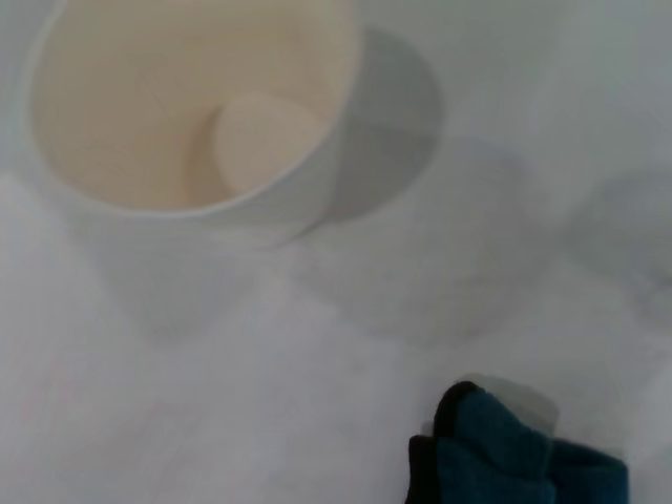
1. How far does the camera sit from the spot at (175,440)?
22.1 centimeters
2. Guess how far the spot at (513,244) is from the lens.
22.3 centimeters
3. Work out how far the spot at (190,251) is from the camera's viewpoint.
23.2 centimeters
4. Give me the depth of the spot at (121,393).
22.5 centimeters
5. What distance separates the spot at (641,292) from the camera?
21.7 centimeters
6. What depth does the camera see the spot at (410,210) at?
22.8 centimeters
